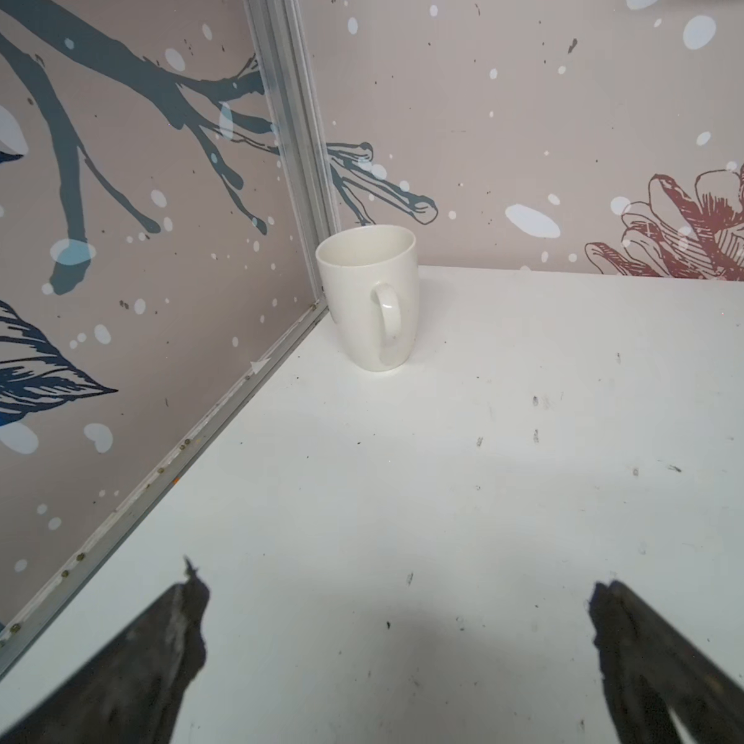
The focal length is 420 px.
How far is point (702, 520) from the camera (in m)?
0.234
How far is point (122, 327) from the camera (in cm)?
34.3
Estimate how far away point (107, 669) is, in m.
0.068
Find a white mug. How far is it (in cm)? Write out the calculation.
Pixel: (367, 309)
Opposite edges: (327, 303), (419, 295)
Size in the image = √((419 − 327)² + (303 − 295)²) = 92 px
Actual size ≈ 7.4 cm
Depth = focal length × actual size ÷ size in the image = 420 × 7.4 ÷ 92 = 33.8 cm
